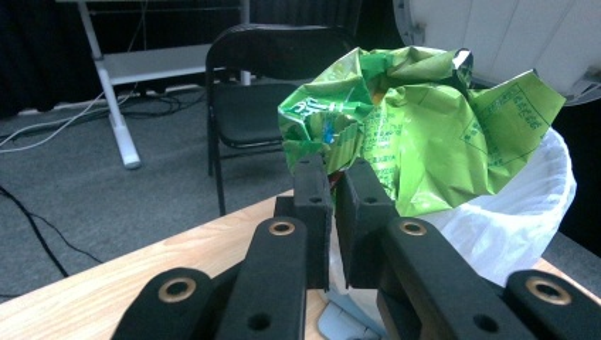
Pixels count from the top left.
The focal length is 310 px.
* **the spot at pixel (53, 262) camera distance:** 1.04 m
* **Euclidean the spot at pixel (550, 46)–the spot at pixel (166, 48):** 1.68 m
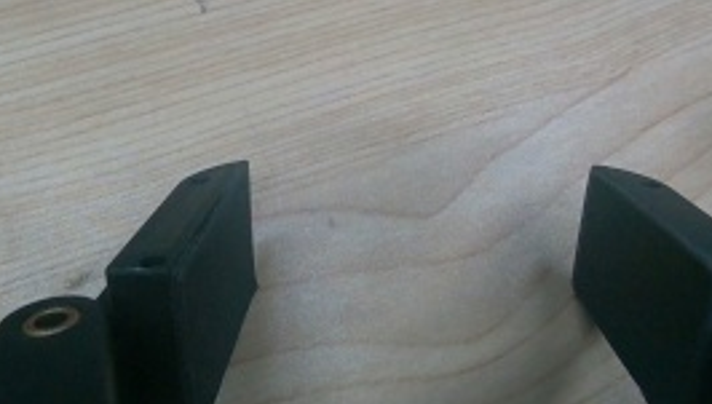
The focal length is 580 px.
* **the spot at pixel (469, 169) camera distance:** 0.12 m
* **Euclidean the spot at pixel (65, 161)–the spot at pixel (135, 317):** 0.07 m
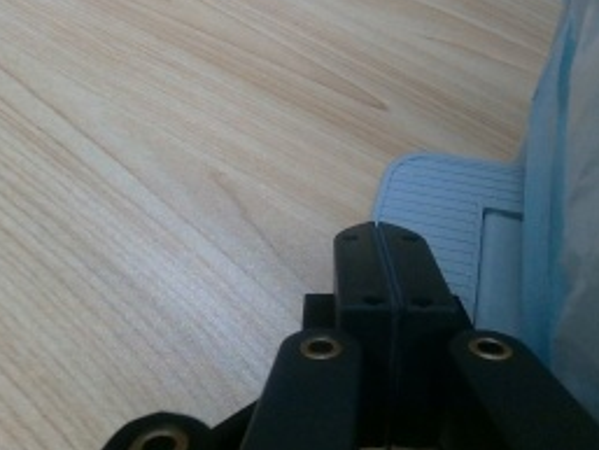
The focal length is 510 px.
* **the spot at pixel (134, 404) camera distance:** 0.11 m
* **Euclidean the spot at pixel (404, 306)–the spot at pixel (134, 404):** 0.06 m
